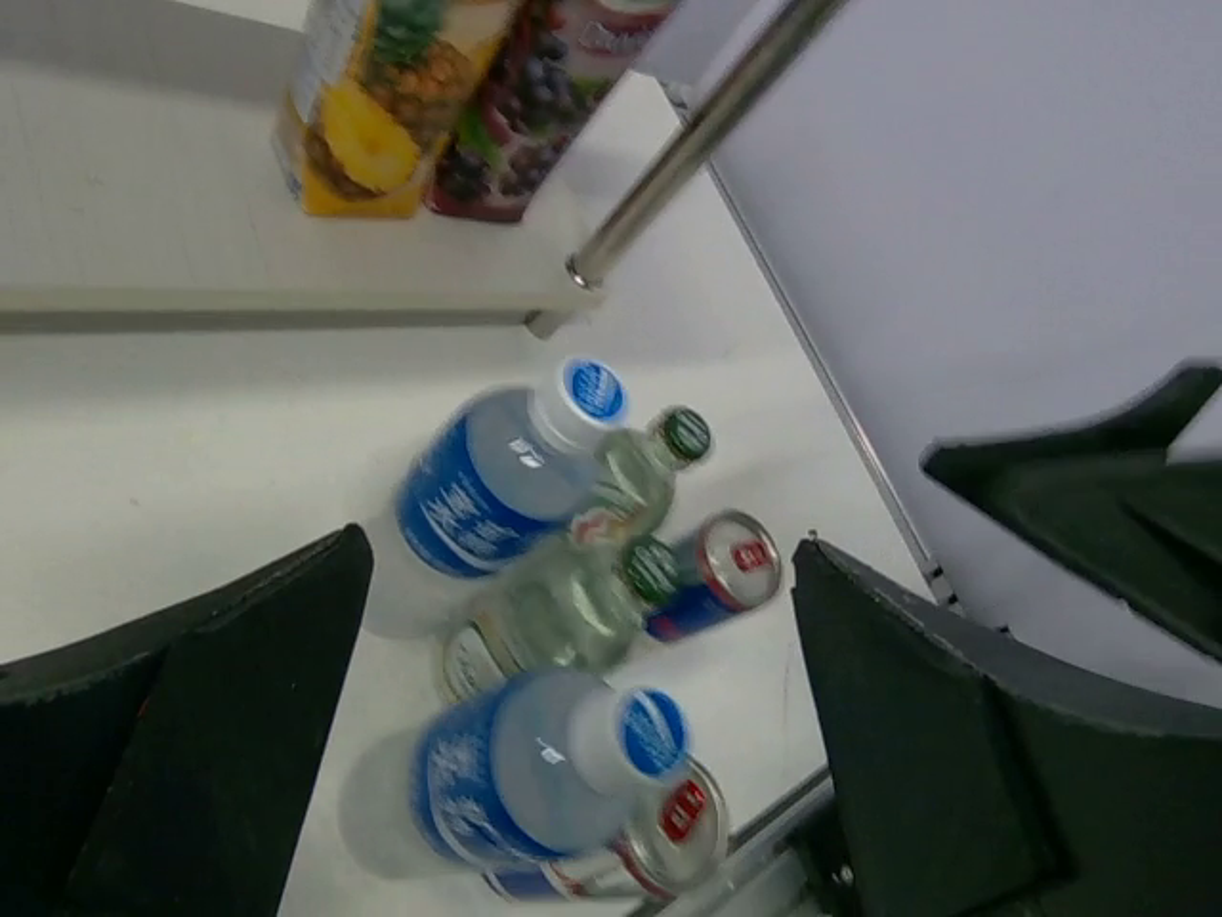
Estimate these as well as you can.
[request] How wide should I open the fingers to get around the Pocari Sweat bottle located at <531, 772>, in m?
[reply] around 0.06 metres
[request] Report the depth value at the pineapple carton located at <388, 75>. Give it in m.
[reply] around 0.34 metres
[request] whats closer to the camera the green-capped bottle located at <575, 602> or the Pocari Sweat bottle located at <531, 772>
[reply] the Pocari Sweat bottle
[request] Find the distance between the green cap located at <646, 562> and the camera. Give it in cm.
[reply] around 29 centimetres
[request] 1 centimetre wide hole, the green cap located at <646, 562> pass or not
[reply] no
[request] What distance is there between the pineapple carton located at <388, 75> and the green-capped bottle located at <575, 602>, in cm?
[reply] around 25 centimetres
